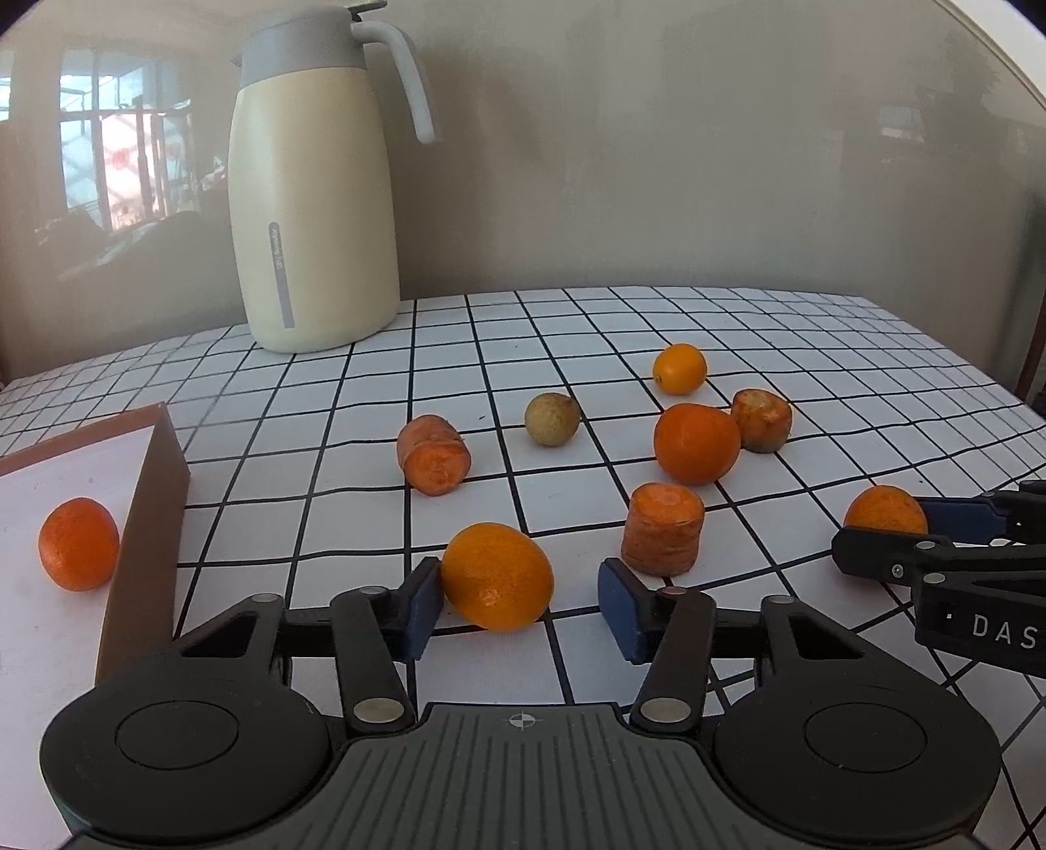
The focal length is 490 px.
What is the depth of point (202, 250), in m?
0.392
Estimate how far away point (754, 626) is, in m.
0.088
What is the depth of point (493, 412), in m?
0.270
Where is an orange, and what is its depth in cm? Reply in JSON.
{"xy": [495, 573], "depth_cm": 14.2}
